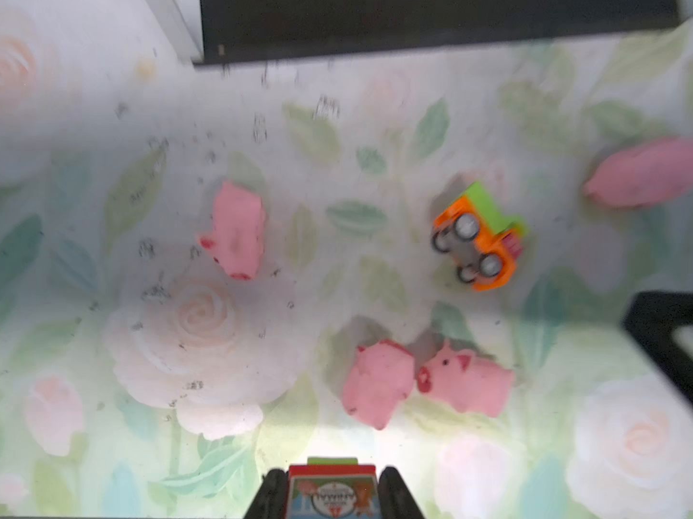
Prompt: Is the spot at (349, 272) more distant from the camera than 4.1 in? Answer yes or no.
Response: Yes.

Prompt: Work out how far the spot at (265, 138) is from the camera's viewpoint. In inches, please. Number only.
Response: 7.4

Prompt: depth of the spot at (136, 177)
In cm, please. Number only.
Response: 18.0

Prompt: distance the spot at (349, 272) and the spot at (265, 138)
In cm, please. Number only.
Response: 8.5

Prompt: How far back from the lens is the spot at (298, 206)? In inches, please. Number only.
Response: 7.3

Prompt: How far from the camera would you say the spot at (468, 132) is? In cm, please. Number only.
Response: 19.5

